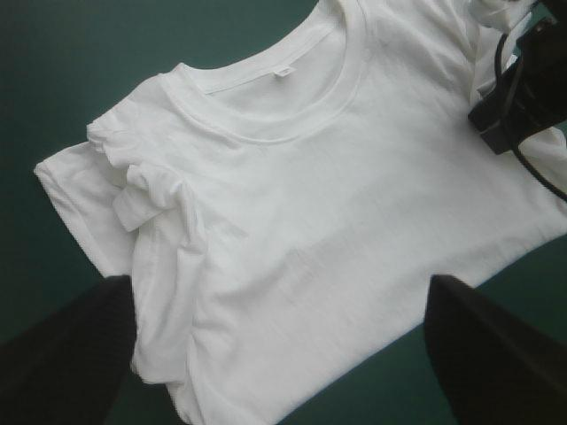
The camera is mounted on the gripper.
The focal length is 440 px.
Is the T-shirt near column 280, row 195 within 1.3 in of the gripper's line of approach? Return a boolean.

False

How much more must the gripper move forward for its fingers to be level with the T-shirt?

About 9.4 in, forward only.

